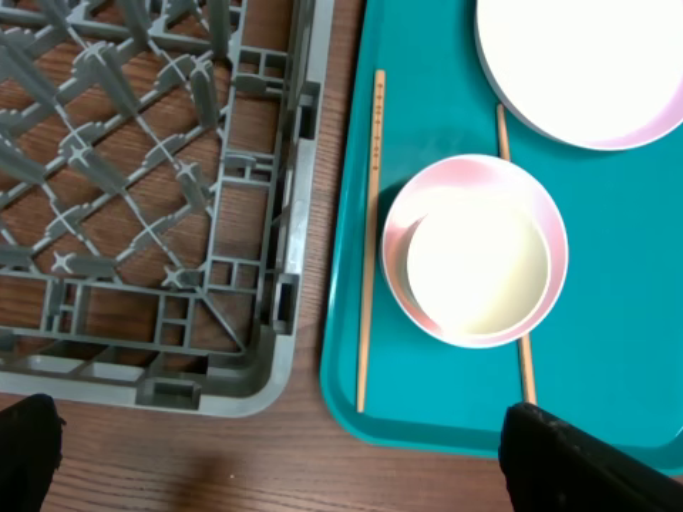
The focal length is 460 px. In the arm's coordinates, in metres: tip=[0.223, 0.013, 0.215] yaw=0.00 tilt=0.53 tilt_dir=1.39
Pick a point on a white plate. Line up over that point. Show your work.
White plate: pixel (588, 64)
Where the gripper would land: (247, 328)
Error right in the picture ≈ 0.251 m
Error up in the picture ≈ 0.198 m
Picture right, in the arm's axes = (cos(yaw), sin(yaw)) = (cos(0.00), sin(0.00)) = (1.000, 0.000)
Picture up, in the arm's axes = (-sin(yaw), cos(yaw)) = (0.000, 1.000)
Move = error right * picture right + error up * picture up = 0.251 * (1.000, 0.000) + 0.198 * (0.000, 1.000) = (0.251, 0.198) m
Goal = tip + move = (0.223, 0.013) + (0.251, 0.198) = (0.474, 0.211) m
Distance to move = sqrt(0.251^2 + 0.198^2) = 0.320 m
Already lined up (within 0.02 m)? 0.320 >= 0.02, so no
